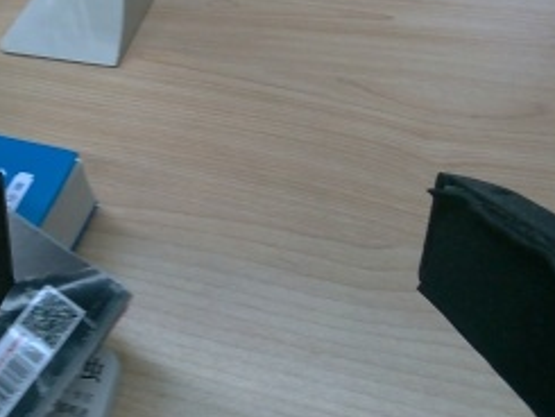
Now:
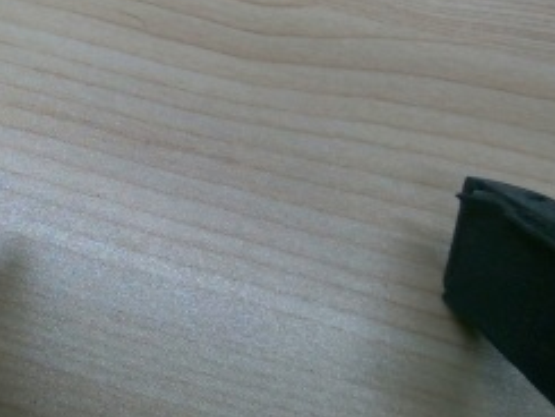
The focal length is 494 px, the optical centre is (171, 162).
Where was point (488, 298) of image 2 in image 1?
on the gripper
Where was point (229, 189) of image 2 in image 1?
[369, 380]
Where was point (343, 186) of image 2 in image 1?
[438, 376]
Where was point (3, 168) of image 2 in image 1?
[231, 373]
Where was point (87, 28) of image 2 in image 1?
[260, 271]
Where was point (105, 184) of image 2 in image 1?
[294, 381]
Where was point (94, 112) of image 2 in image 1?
[277, 331]
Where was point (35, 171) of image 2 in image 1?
[250, 373]
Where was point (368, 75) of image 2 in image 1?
hidden
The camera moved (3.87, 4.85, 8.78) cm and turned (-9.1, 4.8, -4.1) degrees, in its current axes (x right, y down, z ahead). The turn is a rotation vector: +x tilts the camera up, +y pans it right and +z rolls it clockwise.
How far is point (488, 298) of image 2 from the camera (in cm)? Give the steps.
Match in image 1: it moves with the camera, so can't triangulate
Depth ≈ 7.3 cm
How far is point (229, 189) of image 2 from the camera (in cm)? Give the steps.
Match in image 1: (369, 380)
Lens distortion: small
Without the rotation = (369, 380) rotated by (9.1, -4.8, 4.1) degrees = (301, 298)
Shift in y = 298 - 189 = 109 px
Pixels from centre = 298 - 162 = 136 px
Depth = (focal length × move down - pixels from centre × move ahead) / shift = (494 × 4.85 - 136 × 8.78) / 109 = (2395.9 - 1194.08) / 109 = 1201.82 / 109 = 11.0 cm
